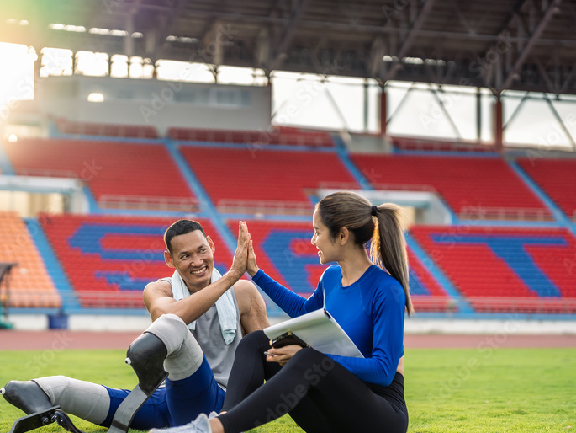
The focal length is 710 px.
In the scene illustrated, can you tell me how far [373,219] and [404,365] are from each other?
6901 mm

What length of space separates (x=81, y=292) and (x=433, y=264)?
10.9m

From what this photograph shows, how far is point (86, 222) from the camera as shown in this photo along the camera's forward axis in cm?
2206

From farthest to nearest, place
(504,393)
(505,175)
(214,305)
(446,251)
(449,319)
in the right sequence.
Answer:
(505,175) → (446,251) → (449,319) → (504,393) → (214,305)

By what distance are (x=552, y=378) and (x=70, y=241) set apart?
16.0m

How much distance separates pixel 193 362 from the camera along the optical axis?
3356 mm

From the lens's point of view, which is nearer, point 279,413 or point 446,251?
point 279,413

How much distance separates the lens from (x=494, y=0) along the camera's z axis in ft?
86.0

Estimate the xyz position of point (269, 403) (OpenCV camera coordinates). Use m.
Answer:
(-0.08, 0.81, 3.09)

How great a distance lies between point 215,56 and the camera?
89.8ft

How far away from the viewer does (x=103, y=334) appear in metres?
17.5

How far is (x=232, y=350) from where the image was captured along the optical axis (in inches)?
155

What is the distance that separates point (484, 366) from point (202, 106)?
20.2 m

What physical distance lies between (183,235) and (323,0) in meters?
23.3

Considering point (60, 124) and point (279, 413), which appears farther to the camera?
point (60, 124)

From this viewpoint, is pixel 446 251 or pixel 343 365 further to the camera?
pixel 446 251

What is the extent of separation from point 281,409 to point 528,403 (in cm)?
345

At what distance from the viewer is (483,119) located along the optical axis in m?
31.7

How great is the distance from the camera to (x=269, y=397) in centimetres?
309

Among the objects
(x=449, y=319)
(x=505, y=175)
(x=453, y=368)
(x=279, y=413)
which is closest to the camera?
(x=279, y=413)

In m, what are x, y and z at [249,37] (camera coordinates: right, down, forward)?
(-1.50, -6.86, 27.70)

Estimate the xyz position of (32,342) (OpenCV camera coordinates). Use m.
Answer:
(-5.06, 2.49, 13.78)

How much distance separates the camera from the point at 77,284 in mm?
19056
